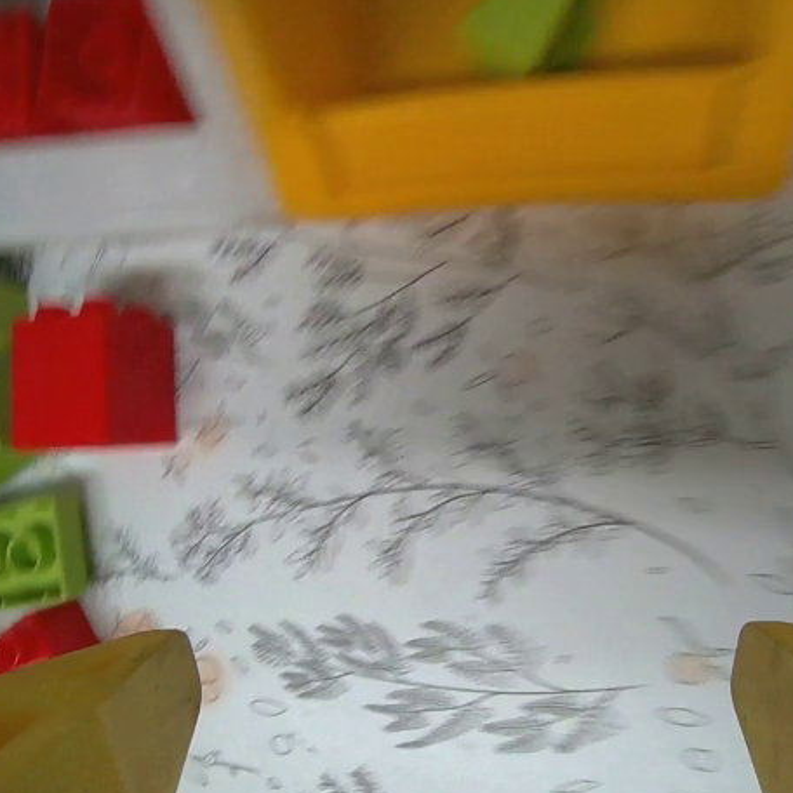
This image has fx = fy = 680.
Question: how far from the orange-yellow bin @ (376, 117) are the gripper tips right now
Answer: Roughly 4.6 inches.

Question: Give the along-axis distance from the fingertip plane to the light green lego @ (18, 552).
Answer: Roughly 4.1 inches.

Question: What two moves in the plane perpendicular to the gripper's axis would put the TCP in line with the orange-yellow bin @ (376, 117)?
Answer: Left: 0.7 inches and up: 2.6 inches.

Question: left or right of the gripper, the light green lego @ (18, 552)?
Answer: Left.

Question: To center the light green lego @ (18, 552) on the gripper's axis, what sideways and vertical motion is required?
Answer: Left: 5.5 inches and down: 2.5 inches.

